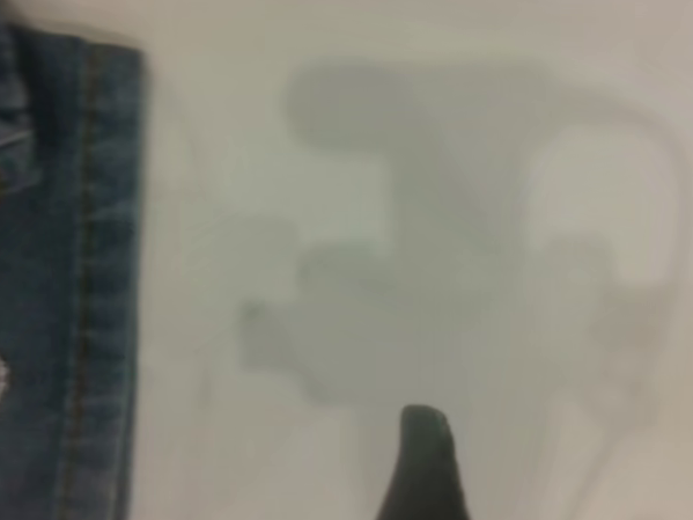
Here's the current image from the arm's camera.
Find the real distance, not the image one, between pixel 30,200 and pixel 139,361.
7 centimetres

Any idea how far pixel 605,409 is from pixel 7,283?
23 centimetres

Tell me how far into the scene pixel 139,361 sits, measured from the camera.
26 centimetres

